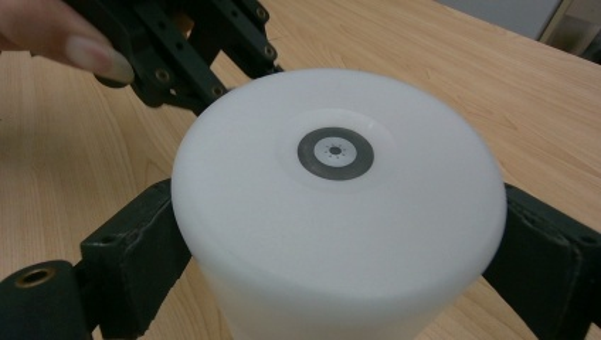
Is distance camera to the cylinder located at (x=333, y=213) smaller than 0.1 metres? yep
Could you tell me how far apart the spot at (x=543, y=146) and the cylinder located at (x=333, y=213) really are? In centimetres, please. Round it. 28 centimetres
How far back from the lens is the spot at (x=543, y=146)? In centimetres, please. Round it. 26 centimetres
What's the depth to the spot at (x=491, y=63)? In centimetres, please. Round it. 35 centimetres
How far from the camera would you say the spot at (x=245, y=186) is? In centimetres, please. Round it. 6 centimetres
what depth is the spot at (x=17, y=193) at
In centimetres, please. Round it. 22 centimetres
